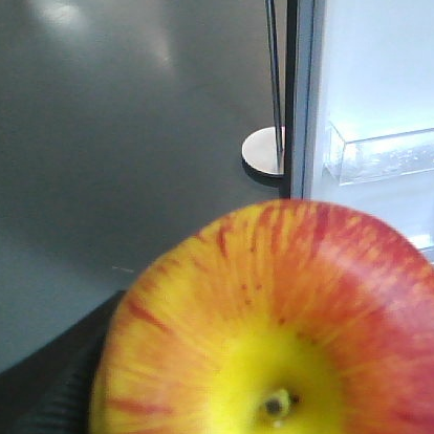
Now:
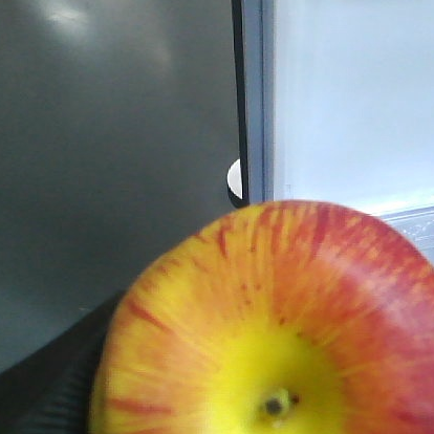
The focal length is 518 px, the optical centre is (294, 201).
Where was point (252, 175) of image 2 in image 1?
[297, 104]
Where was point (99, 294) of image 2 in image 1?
[128, 256]
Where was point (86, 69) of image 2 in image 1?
[98, 57]
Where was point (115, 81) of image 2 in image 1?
[127, 67]
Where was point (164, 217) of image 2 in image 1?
[183, 188]
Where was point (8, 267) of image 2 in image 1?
[41, 235]
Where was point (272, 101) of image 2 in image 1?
[320, 31]
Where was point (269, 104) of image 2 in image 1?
[318, 35]
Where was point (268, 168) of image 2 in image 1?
[313, 95]
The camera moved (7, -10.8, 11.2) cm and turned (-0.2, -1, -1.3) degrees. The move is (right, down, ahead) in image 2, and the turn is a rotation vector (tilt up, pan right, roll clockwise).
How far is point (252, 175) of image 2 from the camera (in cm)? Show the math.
Match in image 1: (297, 104)
Lens distortion: small
Without the rotation = (297, 104) rotated by (0.2, 1, 1.3) degrees = (308, 102)
Disparity in y = 102 - 175 = -73 px
Pixels from centre = 102 - 201 = -99 px
Depth = (focal length × move down - pixels from centre × move ahead) / disparity = (518 × (-10.8) - (-99) × 11.2) / (-73) = (-5594.4 - (-1108.8)) / (-73) = -4485.6 / (-73) = 61.4 cm
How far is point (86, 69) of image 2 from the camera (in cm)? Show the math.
Match in image 1: (98, 57)
Lens distortion: small
Without the rotation = (98, 57) rotated by (0.2, 1, 1.3) degrees = (111, 52)
Disparity in x = 111 - 86 = 25 px
Pixels from centre = 111 - 294 = -183 px
Depth = (focal length × move right - pixels from centre × move ahead) / disparity = (518 × 7 - (-183) × 11.2) / 25 = (3626 - (-2049.6)) / 25 = 5675.6 / 25 = 227.0 cm
